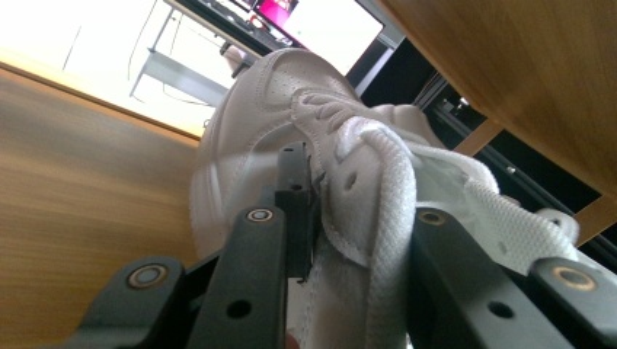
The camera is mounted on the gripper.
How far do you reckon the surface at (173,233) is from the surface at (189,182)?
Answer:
About 2.1 in
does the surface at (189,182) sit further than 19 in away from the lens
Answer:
No
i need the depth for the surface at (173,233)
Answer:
About 7.1 in
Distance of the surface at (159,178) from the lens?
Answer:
About 8.1 in
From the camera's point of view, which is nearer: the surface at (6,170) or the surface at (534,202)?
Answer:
The surface at (6,170)
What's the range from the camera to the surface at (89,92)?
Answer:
About 8.6 in
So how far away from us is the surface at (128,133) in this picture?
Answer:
About 8.6 in
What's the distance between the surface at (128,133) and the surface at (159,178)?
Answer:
About 1.7 in
